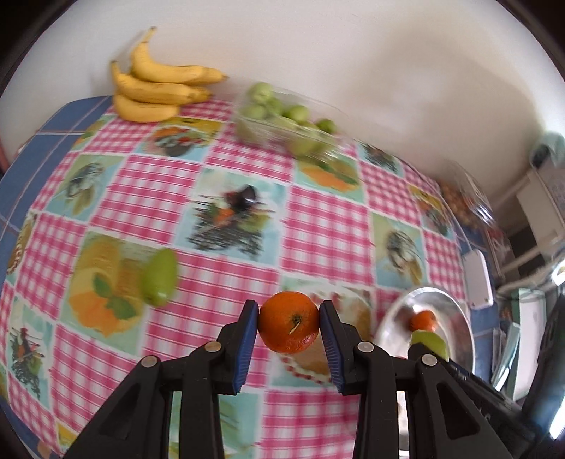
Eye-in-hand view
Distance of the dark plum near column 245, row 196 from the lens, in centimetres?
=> 24 centimetres.
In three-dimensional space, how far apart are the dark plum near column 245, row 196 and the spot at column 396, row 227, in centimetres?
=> 24 centimetres.
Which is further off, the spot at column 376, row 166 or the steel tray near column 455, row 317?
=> The spot at column 376, row 166.
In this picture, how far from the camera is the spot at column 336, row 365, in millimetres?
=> 71 millimetres.
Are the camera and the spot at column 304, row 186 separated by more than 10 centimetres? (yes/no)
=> Yes.
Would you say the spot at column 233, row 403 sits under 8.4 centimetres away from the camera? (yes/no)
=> No.
